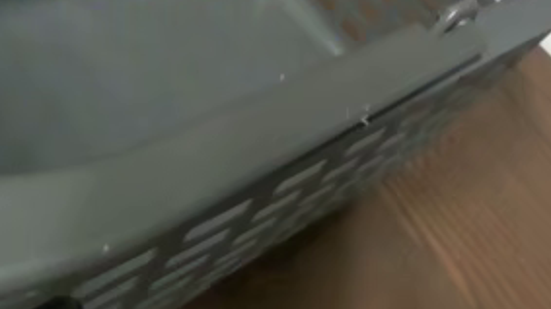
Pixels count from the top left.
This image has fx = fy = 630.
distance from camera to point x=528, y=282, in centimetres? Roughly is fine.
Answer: 49 cm from the camera.
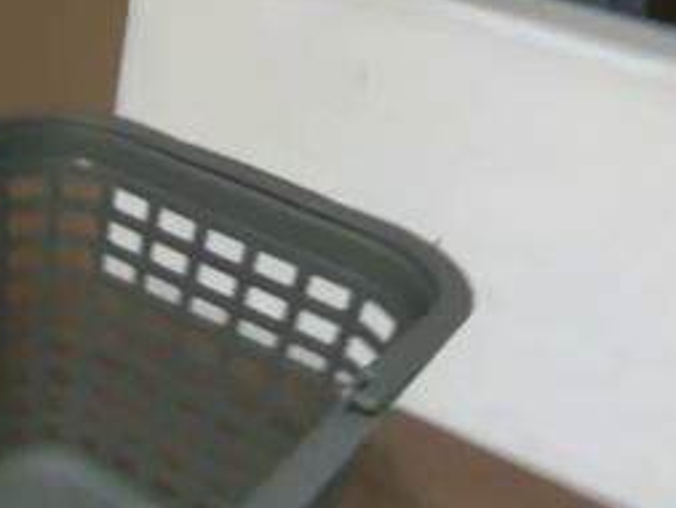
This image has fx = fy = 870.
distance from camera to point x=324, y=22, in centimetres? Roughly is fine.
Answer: 75 cm from the camera.
